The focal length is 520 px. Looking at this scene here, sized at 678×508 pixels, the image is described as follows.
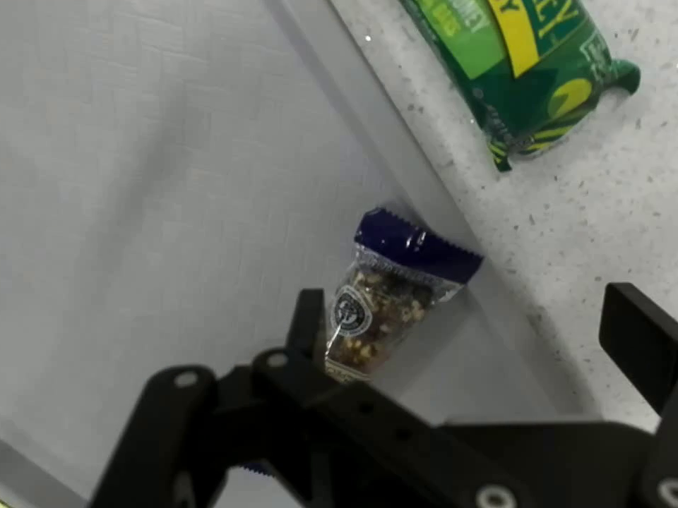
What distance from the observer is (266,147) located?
188 millimetres

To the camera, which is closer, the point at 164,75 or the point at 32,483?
the point at 164,75

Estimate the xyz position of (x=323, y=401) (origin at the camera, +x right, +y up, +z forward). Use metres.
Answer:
(-0.003, -0.026, 0.093)

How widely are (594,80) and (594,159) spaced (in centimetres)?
4.0

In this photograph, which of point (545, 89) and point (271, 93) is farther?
point (271, 93)

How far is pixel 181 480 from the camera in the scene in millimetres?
85

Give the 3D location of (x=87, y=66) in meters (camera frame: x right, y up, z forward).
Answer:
(-0.085, 0.064, 0.180)

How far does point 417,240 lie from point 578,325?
0.090 meters

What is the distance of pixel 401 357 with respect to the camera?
0.769 ft

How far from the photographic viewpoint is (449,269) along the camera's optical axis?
0.186m

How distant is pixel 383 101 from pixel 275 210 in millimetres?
64

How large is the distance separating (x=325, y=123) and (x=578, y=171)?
0.304 ft

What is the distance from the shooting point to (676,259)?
0.196 meters

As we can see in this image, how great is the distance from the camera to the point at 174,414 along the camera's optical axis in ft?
0.317

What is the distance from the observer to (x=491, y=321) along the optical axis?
20.1cm

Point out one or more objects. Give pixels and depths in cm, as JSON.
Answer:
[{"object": "green bar", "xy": [525, 70], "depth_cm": 14.2}]

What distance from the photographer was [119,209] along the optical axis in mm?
209

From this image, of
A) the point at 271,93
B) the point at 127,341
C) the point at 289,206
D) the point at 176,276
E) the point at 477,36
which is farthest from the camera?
the point at 127,341
